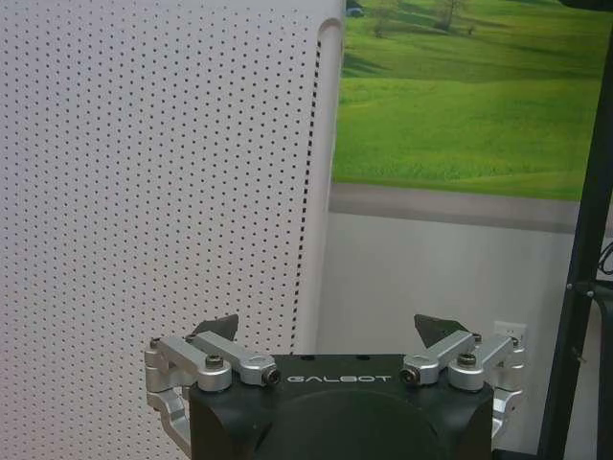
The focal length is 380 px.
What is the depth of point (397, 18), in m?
0.971
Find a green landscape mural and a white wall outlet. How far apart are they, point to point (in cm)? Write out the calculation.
Green landscape mural: pixel (469, 95), depth ≈ 96.9 cm
White wall outlet: pixel (510, 328), depth ≈ 101.5 cm
Offset across the image ≈ 62.7 cm
Depth offset = 101.5 − 96.9 = 4.6 cm
Straight-line distance = √(offset across the image² + depth offset²) = √(62.7² + 4.6²) = 62.9 cm
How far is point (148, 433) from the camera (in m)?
0.613
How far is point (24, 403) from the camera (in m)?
0.631
